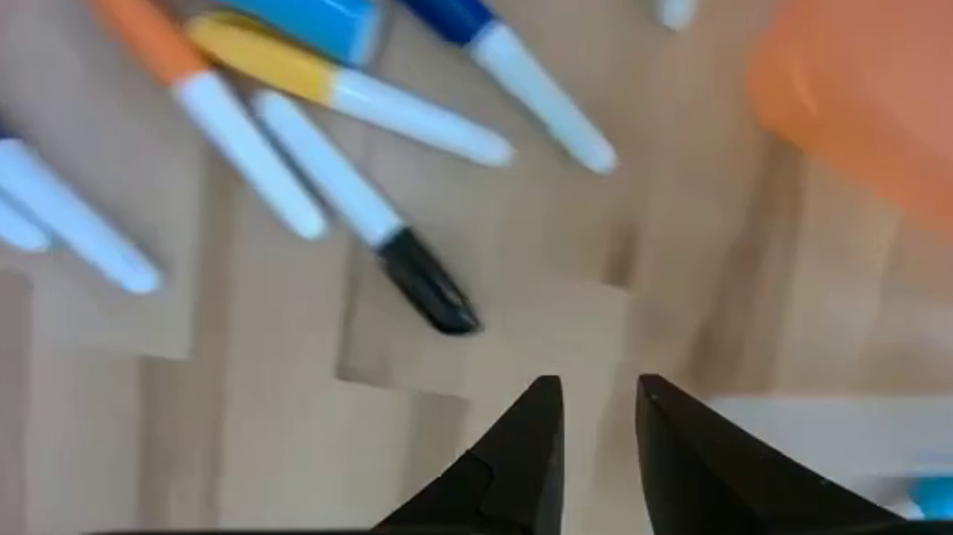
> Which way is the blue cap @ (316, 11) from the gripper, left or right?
left
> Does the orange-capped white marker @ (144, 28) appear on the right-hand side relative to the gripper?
no
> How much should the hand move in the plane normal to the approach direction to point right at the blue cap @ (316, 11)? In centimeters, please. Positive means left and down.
+7.1, -7.4
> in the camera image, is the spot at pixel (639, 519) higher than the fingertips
no
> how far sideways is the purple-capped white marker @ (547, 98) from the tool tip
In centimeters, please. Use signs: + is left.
+1.3
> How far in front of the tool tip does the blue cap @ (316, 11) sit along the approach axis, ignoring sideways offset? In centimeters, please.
7.0
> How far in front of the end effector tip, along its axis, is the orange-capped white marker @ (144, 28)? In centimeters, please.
6.9
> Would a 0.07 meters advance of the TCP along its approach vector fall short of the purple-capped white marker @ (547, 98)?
yes
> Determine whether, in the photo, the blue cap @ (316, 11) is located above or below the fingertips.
above
